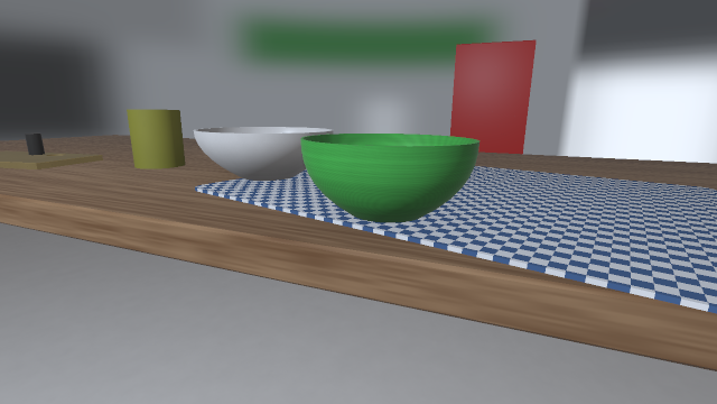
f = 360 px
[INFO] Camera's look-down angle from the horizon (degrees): 14
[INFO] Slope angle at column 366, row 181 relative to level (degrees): 70
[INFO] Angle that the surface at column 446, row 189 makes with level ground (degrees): 59
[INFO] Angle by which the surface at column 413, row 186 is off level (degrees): 65
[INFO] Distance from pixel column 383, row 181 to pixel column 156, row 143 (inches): 14.6
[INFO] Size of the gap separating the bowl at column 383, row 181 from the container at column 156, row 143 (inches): 10.9
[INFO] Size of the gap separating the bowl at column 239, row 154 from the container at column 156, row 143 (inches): 3.4
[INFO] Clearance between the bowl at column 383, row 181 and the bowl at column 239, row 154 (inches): 2.2
